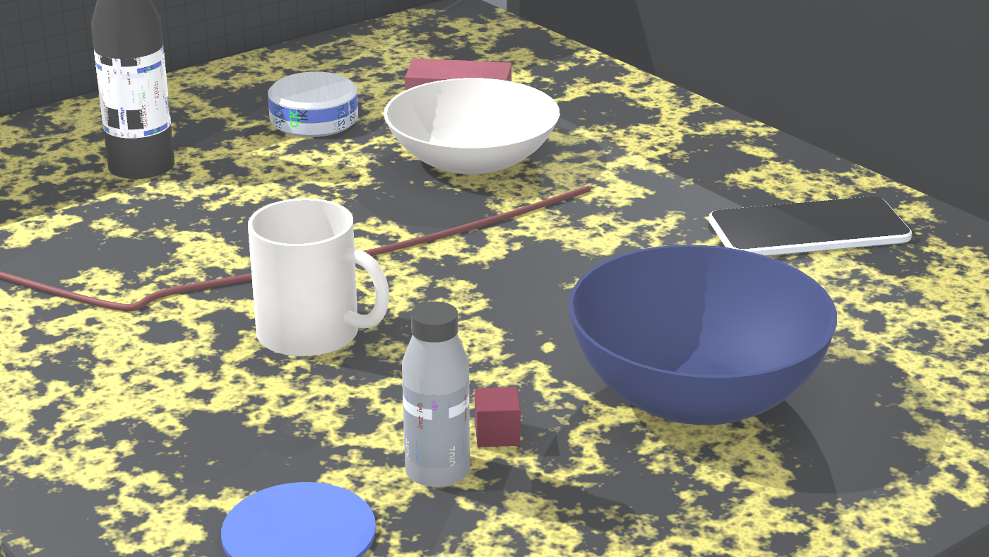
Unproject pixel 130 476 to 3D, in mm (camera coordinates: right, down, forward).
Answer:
(-243, 132, 1157)

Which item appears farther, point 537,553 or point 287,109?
point 287,109

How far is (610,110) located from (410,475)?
25.13 inches

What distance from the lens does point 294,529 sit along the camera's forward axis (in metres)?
1.10

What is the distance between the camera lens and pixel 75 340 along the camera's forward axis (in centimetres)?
131.1

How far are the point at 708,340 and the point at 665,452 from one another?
138mm

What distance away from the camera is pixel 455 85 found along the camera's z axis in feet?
5.39

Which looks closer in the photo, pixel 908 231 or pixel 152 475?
pixel 152 475

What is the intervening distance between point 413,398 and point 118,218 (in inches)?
18.82

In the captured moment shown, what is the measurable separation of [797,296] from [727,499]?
0.19 m

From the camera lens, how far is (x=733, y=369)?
1267 millimetres

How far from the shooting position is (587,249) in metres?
1.44

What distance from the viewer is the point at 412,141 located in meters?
1.52

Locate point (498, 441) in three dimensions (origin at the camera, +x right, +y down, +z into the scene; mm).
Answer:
(3, 111, 1184)

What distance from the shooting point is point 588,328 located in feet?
4.09

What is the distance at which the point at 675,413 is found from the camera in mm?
1169

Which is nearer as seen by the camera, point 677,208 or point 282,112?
point 677,208

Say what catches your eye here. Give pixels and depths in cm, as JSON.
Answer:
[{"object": "bowl", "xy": [701, 330], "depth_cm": 129.3}, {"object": "mug", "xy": [309, 277], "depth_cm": 126.0}]
